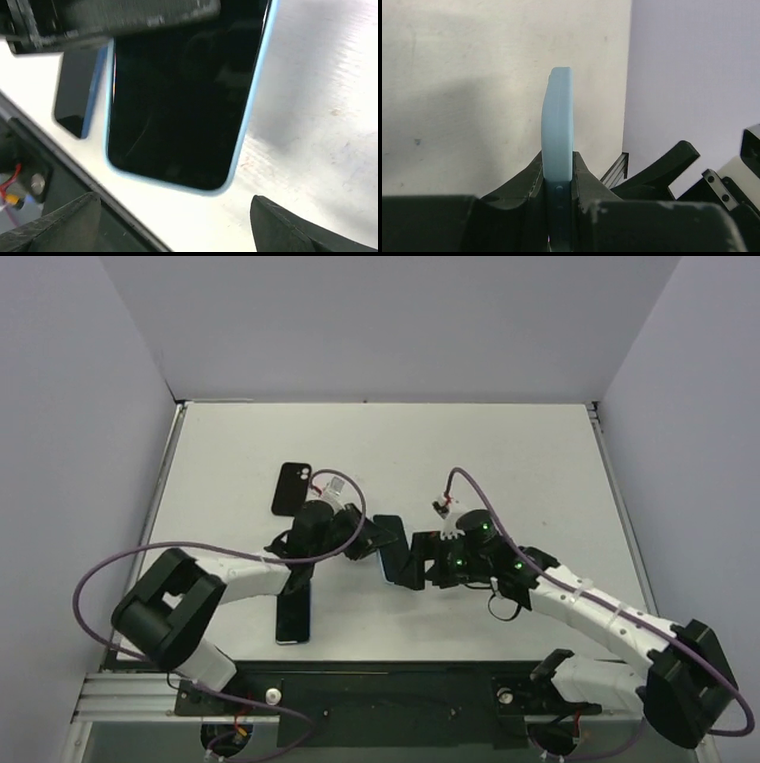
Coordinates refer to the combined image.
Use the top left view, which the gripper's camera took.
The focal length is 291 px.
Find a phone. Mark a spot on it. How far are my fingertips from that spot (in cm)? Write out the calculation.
Where the fingertips would meet: pixel (175, 200), depth ≈ 14.9 cm
Phone: pixel (182, 91), depth ≈ 14.6 cm
Ahead = object depth − fingertip depth = 14.6 − 14.9 = -0.3 cm
Right of the fingertips ≈ 0.4 cm
Down from the fingertips ≈ -5.5 cm
Total distance = √(ahead² + right² + down²) = √((-0.3)² + 0.4² + (-5.5)²) = 5.5 cm
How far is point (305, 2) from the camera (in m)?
0.203
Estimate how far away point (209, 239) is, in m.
0.275
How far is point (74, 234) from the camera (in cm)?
11.2
